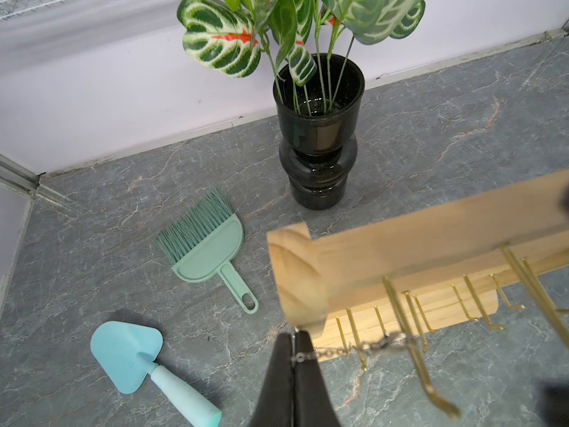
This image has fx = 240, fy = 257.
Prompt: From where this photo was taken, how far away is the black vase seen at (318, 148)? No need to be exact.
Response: The camera is 26 cm from the black vase seen at (318, 148).

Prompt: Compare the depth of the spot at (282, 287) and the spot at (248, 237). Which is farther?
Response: It would be the spot at (248, 237).

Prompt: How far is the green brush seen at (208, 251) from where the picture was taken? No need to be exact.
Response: I'd estimate 37 cm.

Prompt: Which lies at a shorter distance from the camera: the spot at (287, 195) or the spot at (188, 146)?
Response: Going with the spot at (287, 195).

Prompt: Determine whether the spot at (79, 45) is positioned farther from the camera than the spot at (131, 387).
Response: yes

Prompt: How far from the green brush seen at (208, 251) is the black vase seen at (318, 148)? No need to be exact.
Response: It comes to 22 cm.

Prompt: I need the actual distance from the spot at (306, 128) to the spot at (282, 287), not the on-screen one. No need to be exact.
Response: That's roughly 19 cm.

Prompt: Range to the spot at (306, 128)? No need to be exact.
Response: Its depth is about 24 cm.

